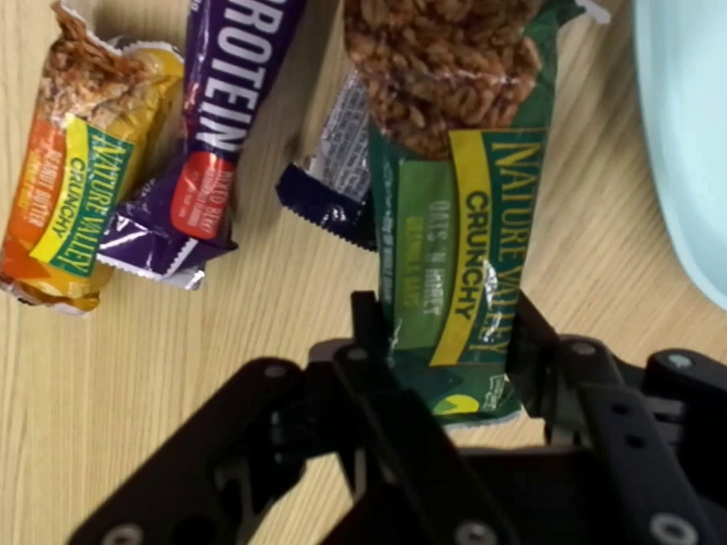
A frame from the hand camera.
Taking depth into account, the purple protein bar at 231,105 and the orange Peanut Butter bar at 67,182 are 73mm apart.
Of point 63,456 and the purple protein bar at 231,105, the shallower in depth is the purple protein bar at 231,105.
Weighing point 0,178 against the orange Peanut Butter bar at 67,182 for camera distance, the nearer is the orange Peanut Butter bar at 67,182.
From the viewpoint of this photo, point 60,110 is 187mm away.
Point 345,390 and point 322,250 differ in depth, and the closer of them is point 345,390.
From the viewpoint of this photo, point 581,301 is 233mm away.
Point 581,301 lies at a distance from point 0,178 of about 252mm.
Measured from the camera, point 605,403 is 99mm away.
